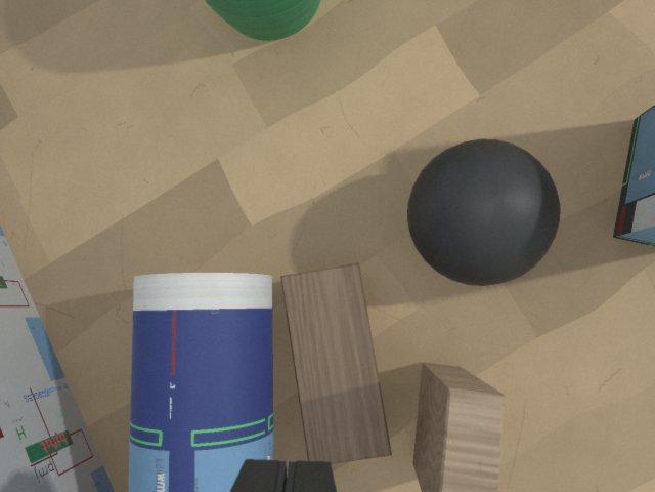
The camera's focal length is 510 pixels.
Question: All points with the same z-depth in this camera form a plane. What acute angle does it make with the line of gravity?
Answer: Approx. 82 deg

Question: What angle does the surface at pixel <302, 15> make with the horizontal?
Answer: Approx. 77 deg

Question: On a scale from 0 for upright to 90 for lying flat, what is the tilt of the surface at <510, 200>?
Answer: Approx. 81 deg

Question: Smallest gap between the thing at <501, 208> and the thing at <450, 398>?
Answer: Approx. 40 millimetres

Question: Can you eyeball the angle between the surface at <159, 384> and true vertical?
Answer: Approx. 73 deg

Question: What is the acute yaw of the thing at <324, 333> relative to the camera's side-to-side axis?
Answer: Approx. 81 deg

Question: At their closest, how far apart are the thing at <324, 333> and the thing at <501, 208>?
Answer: Approx. 27 millimetres

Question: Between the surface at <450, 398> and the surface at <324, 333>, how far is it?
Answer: Approx. 74 millimetres

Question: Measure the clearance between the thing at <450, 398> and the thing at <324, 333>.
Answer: Approx. 13 millimetres

